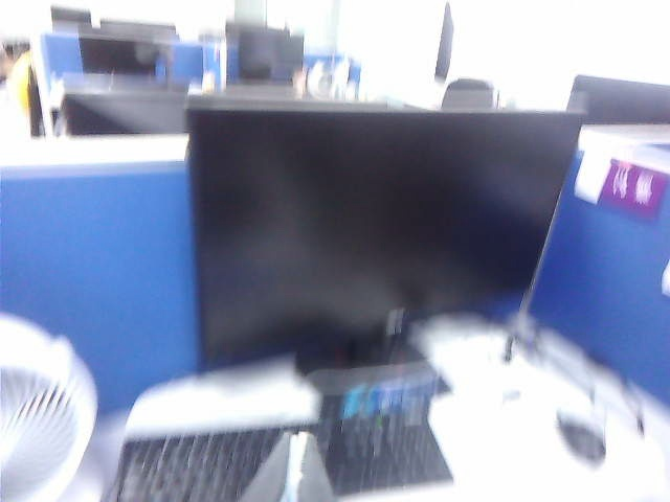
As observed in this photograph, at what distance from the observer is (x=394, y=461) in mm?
672

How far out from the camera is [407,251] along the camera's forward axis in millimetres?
714

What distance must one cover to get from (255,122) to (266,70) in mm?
3606

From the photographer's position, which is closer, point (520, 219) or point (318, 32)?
point (520, 219)

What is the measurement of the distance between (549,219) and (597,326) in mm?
362

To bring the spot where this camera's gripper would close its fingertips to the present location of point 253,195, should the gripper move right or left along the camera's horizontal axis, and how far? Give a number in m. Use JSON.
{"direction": "left", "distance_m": 0.097}

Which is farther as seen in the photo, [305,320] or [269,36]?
[269,36]

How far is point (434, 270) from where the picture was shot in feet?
2.487

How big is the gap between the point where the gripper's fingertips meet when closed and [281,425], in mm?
647

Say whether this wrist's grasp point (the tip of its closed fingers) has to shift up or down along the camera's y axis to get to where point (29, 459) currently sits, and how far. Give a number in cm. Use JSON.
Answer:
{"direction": "down", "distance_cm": 17.0}

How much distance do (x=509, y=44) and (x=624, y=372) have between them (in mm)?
2934

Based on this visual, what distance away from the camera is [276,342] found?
0.683 m

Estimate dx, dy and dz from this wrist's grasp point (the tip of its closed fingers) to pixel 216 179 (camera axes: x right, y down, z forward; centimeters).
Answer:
(-13.3, -11.9, 43.5)

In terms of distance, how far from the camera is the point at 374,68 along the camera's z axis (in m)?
4.367

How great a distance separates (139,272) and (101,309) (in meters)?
0.075

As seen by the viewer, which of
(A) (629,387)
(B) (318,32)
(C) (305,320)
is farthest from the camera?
(B) (318,32)

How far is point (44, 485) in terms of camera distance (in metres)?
0.497

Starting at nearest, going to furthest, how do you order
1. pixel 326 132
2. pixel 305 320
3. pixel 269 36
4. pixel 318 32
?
pixel 326 132, pixel 305 320, pixel 269 36, pixel 318 32

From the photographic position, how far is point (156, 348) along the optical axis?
2.494 feet

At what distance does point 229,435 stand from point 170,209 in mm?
334

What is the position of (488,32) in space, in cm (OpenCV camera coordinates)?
(104.0, -158.3, 344.3)

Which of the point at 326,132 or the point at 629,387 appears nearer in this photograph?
the point at 326,132

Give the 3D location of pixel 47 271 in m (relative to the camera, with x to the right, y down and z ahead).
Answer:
(-0.396, 0.026, 0.638)

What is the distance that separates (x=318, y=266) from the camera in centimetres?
65.3

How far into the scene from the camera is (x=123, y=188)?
0.648 m

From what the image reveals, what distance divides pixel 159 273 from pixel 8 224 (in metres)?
0.197

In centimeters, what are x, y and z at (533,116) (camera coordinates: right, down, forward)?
(27.8, -19.9, 70.1)
